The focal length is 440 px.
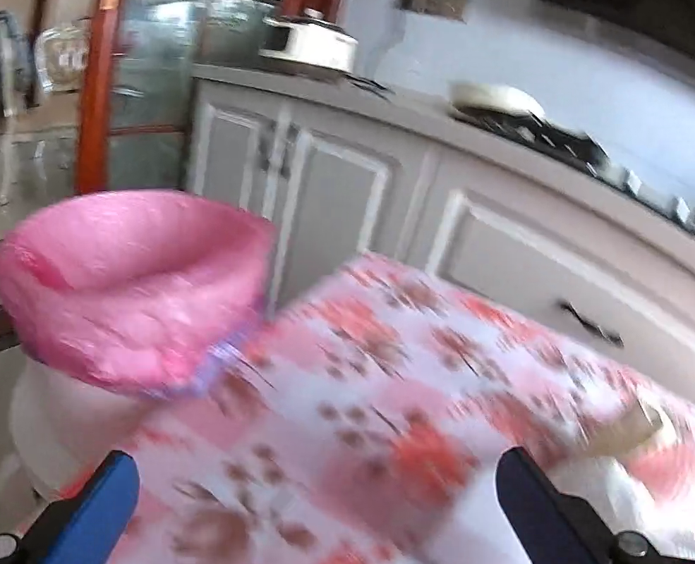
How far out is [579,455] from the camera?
0.33m

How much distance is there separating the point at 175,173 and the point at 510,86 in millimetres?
1126

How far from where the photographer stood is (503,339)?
1.604 feet

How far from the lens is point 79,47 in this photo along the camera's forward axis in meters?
2.54

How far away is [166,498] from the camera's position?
8.60 inches

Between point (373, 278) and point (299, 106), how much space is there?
55.6cm

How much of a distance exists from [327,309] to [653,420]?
32.8 cm

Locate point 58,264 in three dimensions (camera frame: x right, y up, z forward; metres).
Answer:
(-0.292, 0.026, 0.375)

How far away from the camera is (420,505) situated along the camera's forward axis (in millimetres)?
259

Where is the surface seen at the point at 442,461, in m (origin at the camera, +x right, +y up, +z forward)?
(0.072, -0.131, 0.299)

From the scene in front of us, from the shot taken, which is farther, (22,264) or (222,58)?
(222,58)

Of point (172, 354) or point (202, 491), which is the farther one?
point (172, 354)

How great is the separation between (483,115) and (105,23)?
39.68 inches

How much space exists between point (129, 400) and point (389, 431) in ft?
0.64

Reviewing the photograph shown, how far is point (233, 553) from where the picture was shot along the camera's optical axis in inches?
7.87

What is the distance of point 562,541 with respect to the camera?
0.232ft

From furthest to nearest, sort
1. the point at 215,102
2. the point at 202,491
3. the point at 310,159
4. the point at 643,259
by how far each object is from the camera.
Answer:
the point at 215,102 → the point at 310,159 → the point at 643,259 → the point at 202,491

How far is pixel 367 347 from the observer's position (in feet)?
1.34

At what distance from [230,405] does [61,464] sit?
0.22m

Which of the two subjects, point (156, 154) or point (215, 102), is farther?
point (156, 154)

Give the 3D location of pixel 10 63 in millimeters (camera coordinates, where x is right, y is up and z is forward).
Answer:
(-1686, 1215, 1538)

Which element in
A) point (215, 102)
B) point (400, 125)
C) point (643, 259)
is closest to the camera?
point (643, 259)

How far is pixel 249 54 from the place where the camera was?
1409 mm
